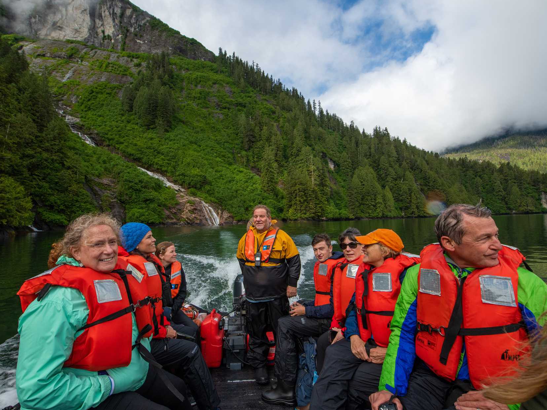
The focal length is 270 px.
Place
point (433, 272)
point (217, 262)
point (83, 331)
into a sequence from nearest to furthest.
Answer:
point (83, 331)
point (433, 272)
point (217, 262)

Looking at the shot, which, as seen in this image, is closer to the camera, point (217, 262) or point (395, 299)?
point (395, 299)

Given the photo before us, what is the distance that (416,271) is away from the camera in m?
2.19

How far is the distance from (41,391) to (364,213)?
206ft

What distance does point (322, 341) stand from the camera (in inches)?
122

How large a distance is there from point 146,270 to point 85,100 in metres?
65.2

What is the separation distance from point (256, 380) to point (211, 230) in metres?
24.8

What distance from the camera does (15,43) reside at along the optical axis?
220ft

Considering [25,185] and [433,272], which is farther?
[25,185]

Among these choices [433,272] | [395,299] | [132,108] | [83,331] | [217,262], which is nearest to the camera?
[83,331]

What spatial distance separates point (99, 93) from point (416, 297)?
69048mm

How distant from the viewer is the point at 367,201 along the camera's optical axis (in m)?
62.0

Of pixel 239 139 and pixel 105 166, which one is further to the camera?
pixel 239 139

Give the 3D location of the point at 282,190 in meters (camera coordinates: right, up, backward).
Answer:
(1.60, 2.80, -51.65)

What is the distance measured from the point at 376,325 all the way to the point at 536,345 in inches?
65.4

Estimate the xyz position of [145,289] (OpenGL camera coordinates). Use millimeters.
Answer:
(-1138, -751, -2382)

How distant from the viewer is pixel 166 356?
270cm

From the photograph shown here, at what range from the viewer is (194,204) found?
1454 inches

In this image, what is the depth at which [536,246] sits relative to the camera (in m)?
18.7

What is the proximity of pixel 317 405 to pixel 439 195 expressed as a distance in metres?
92.8

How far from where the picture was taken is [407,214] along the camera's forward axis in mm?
70163

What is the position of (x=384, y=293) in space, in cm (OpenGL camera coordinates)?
(98, -78, -245)

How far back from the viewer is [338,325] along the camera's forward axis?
2998 millimetres
